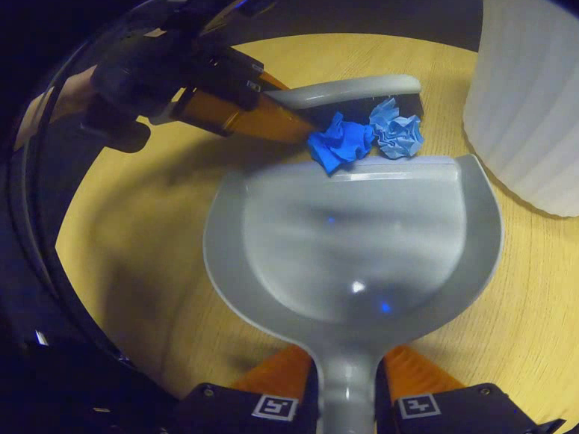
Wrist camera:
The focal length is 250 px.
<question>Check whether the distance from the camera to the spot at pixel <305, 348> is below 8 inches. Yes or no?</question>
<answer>yes</answer>
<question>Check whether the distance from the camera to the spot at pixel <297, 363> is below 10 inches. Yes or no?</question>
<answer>yes</answer>
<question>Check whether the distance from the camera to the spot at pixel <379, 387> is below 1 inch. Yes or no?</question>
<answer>no</answer>
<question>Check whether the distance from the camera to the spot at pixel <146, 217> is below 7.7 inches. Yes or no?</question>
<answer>no</answer>
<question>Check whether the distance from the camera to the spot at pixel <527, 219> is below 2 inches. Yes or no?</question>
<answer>no</answer>
